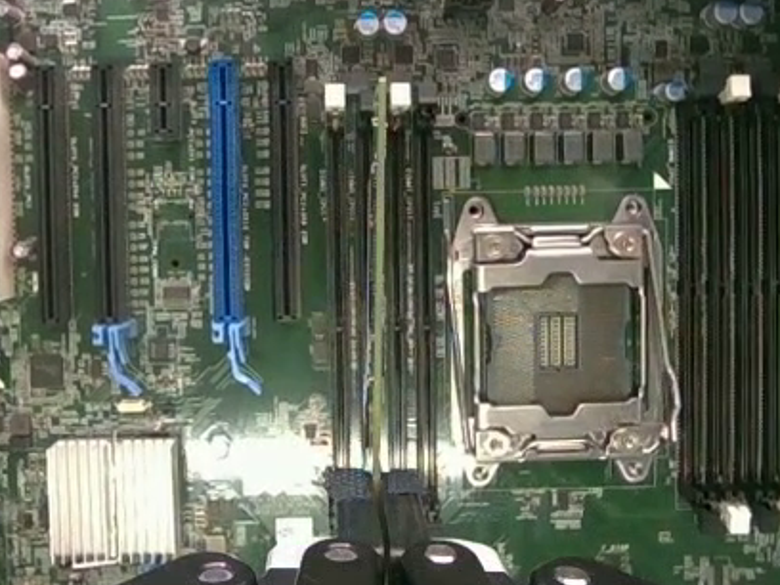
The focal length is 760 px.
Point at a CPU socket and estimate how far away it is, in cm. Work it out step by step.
Pixel: (561, 356)
Edges: (561, 225), (564, 458)
Span in pixels = √((564 − 561)² + (458 − 225)²) = 233 px
Actual span ≈ 8.3 cm
Depth = focal length × actual span / span in pixels = 760 × 8.3 / 233 = 27.1 cm
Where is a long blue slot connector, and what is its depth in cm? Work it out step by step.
Pixel: (230, 324)
Edges: (215, 60), (238, 380)
Span in pixels = √((238 − 215)² + (380 − 60)²) = 321 px
Actual span ≈ 10.9 cm
Depth = focal length × actual span / span in pixels = 760 × 10.9 / 321 = 25.8 cm
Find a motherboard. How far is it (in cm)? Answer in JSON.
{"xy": [276, 218], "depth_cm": 26.7}
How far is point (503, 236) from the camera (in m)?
0.26
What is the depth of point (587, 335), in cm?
26.7
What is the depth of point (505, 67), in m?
0.27
